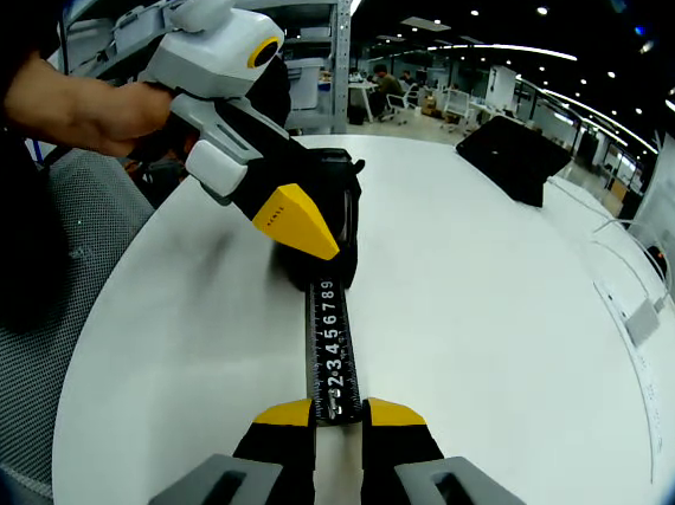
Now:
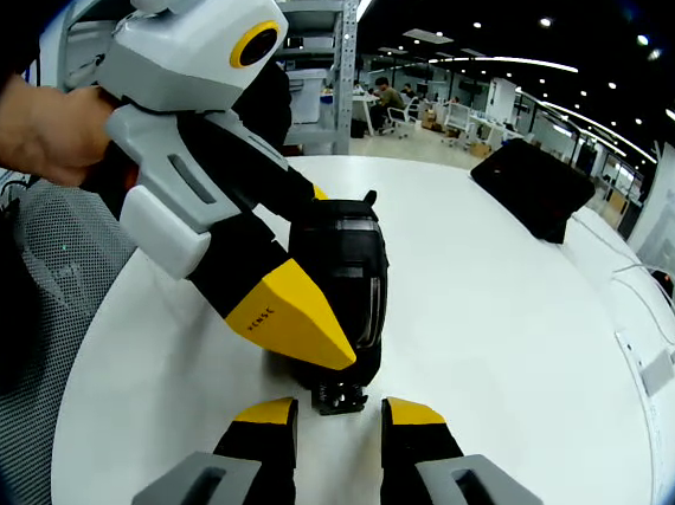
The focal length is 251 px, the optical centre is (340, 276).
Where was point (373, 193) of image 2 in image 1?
[362, 161]
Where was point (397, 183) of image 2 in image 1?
[385, 156]
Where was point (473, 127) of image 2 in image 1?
[472, 113]
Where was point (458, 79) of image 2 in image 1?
[458, 66]
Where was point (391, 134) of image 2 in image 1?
[390, 120]
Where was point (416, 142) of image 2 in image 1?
[415, 128]
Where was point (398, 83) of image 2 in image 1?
[397, 70]
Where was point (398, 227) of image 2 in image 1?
[382, 186]
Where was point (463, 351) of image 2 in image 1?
[434, 272]
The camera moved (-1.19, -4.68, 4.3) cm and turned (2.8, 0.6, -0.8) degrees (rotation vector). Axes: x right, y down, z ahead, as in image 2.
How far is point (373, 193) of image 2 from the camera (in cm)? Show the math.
Same point in image 1: (362, 161)
Lens distortion: too large to triangulate
Depth ≈ 32.2 cm
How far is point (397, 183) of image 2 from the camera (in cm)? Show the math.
Same point in image 1: (385, 156)
Lens distortion: too large to triangulate
Depth ≈ 36.9 cm
